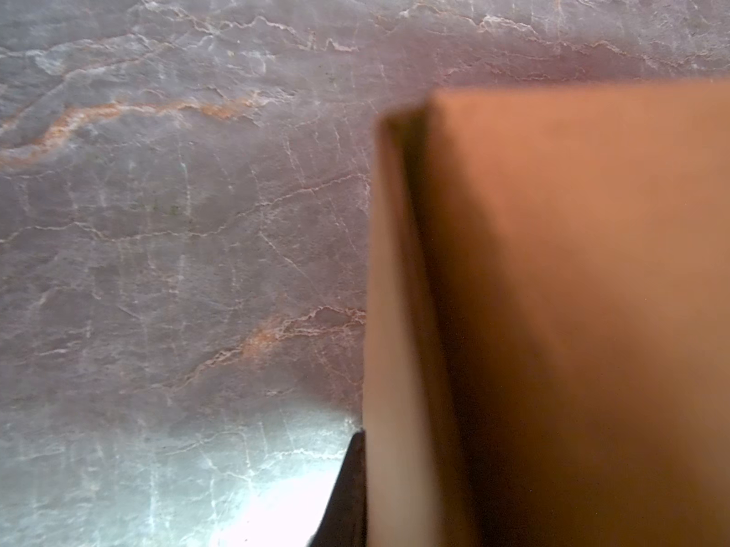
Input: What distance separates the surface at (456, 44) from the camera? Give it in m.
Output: 0.173
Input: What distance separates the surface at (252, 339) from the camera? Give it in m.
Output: 0.137
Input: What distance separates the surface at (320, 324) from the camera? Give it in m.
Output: 0.143
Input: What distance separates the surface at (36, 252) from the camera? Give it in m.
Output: 0.125
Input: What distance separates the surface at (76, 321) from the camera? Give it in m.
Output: 0.125
